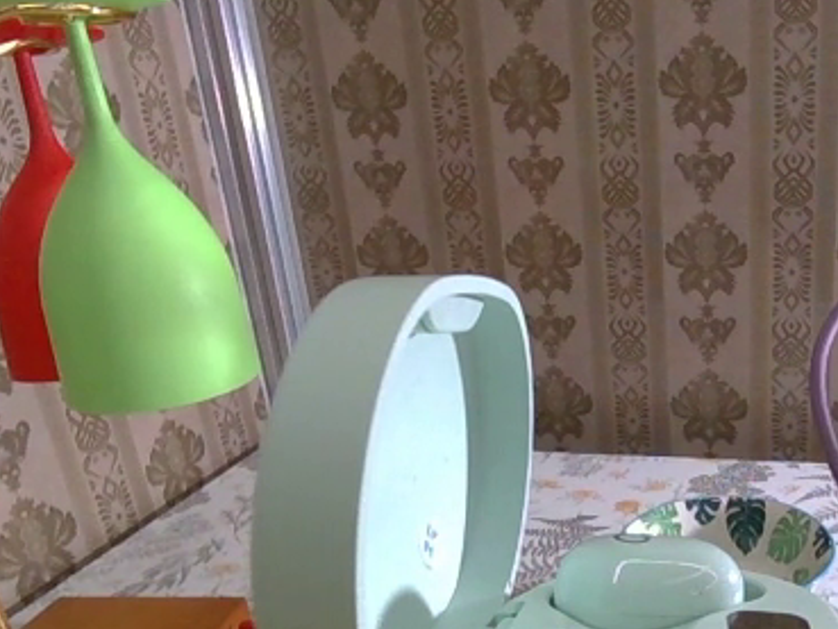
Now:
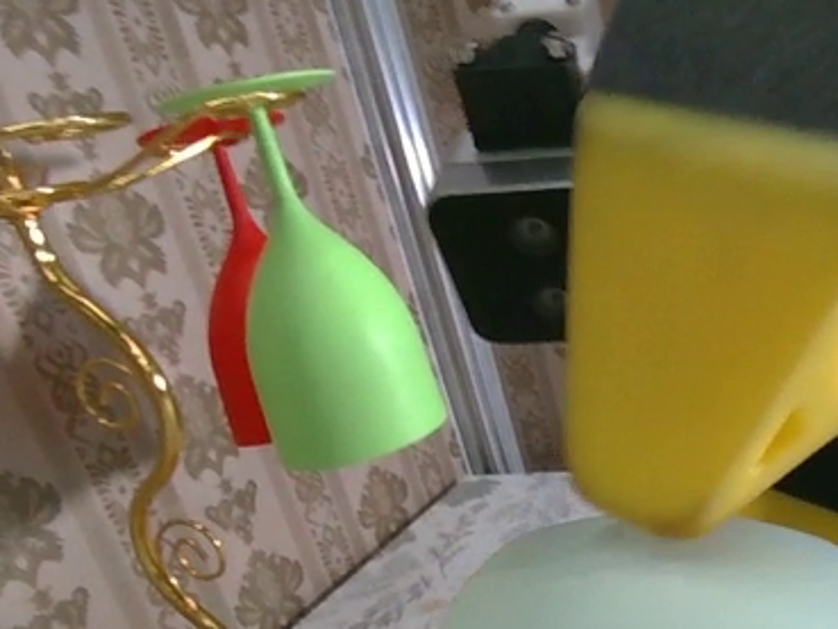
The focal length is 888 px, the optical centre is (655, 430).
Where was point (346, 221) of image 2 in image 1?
[162, 156]
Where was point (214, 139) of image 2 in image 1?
[18, 45]
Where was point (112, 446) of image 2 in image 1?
out of view
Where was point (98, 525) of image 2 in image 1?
out of view
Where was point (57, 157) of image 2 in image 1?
out of view
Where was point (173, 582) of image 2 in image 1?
out of view
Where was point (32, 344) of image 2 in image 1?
out of view
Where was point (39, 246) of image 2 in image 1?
out of view
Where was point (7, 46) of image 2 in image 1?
out of view
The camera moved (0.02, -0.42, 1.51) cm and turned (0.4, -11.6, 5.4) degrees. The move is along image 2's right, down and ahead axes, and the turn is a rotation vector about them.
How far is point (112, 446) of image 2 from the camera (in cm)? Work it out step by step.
Match in image 1: out of view, so can't triangulate
Depth ≈ 54.3 cm
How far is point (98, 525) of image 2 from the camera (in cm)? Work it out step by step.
Match in image 1: out of view, so can't triangulate
Depth ≈ 53.2 cm
